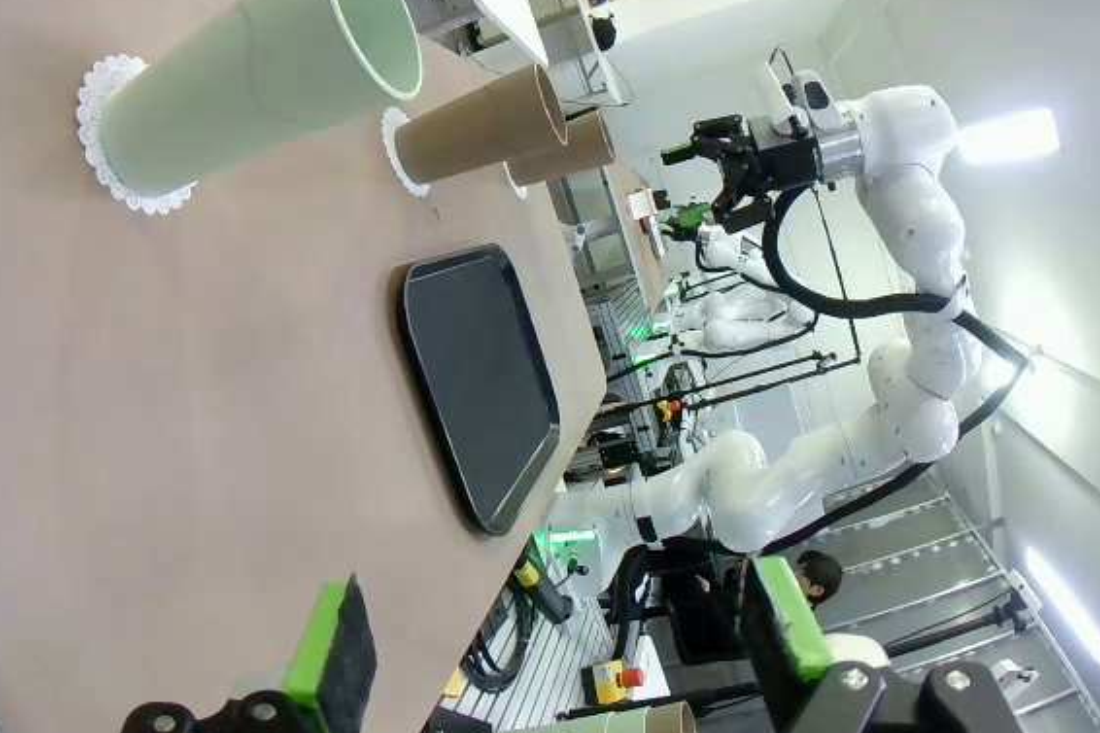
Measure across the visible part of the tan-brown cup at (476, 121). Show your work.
True span ≈ 7.7 cm
Endpoints: (467, 93), (490, 164)
Apparent span = √((490 − 467)² + (164 − 93)²) = 75 px
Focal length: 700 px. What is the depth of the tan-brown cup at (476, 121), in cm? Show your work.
Depth = focal length × true span ÷ apparent span = 700 × 7.7 ÷ 75 = 71.9 cm
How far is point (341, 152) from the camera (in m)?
0.57
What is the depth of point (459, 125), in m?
0.68
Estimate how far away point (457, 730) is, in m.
0.73
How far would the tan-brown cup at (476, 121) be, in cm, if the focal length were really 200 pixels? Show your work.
Depth = focal length × true span ÷ apparent span = 200 × 7.7 ÷ 75 = 20.5 cm
